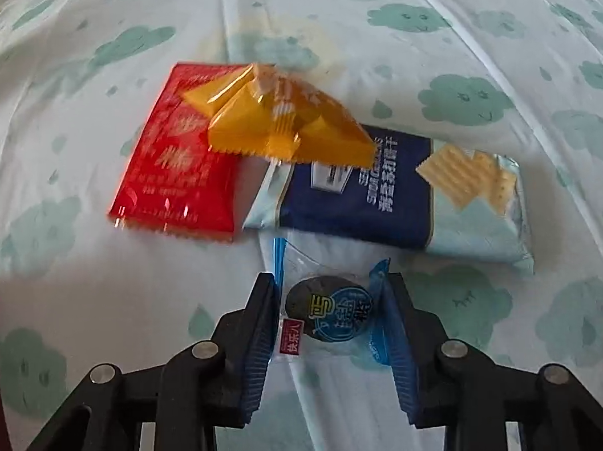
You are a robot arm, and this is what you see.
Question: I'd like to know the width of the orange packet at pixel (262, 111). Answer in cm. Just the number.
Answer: 3.3

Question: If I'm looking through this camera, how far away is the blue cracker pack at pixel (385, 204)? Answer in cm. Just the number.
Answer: 13.8

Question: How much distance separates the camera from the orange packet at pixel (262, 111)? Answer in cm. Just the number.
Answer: 12.4

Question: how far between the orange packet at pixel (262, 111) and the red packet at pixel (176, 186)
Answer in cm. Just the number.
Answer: 5.2

